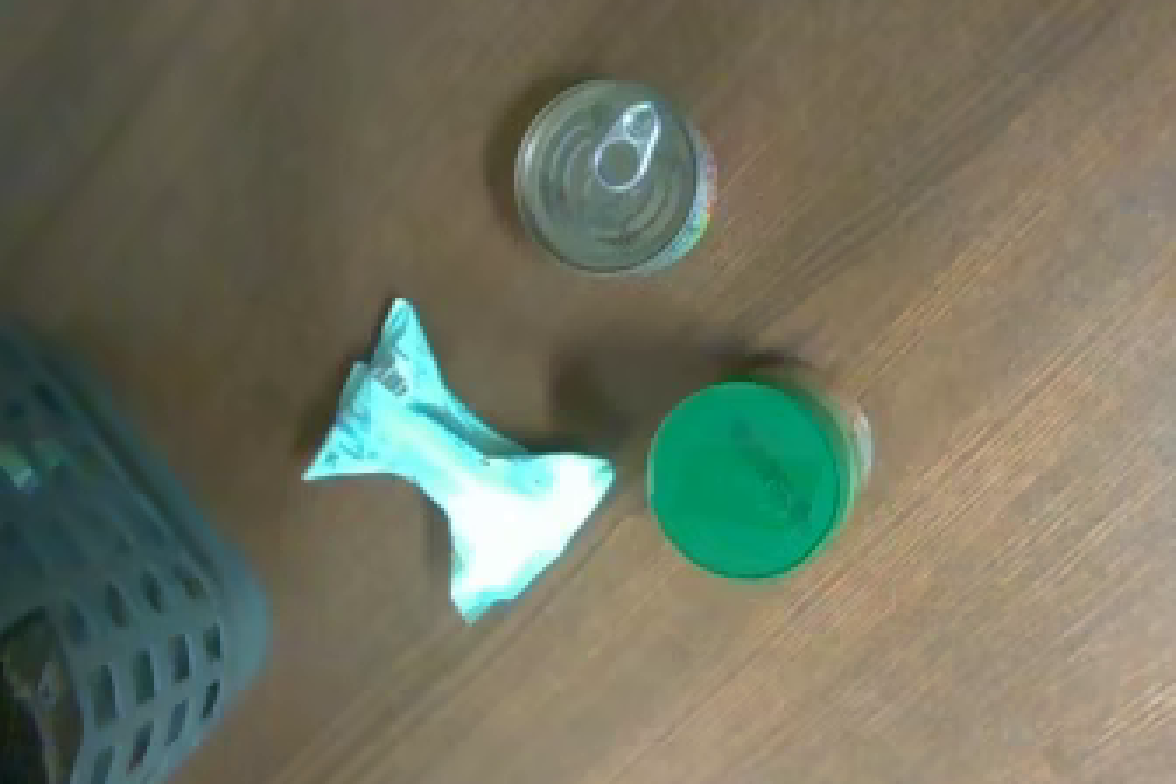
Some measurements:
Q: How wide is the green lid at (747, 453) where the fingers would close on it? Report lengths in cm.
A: around 6.7cm
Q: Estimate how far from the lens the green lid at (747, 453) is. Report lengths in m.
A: around 0.372m
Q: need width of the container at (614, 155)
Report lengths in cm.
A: around 8.0cm
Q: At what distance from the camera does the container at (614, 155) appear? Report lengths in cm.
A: around 44.2cm
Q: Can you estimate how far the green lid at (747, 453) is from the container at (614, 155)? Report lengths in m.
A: around 0.133m
